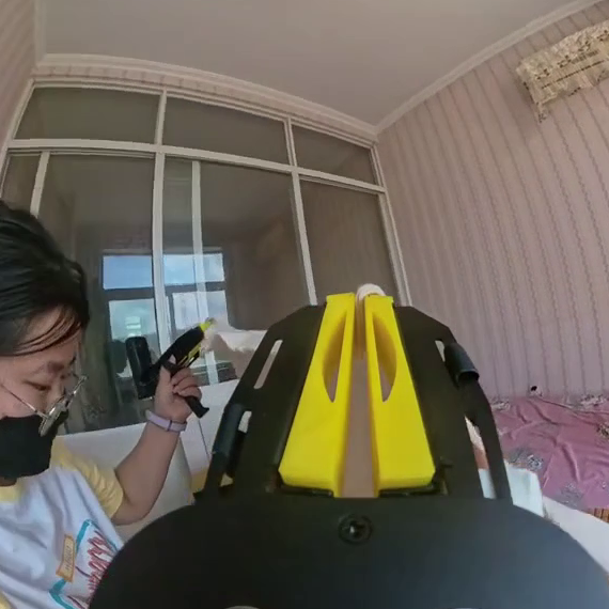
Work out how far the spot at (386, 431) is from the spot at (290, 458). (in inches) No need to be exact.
Roughly 1 inch.
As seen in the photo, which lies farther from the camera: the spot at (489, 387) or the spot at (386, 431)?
The spot at (489, 387).
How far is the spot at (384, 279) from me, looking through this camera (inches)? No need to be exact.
Roughly 90 inches.
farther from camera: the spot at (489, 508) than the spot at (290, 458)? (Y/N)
N.
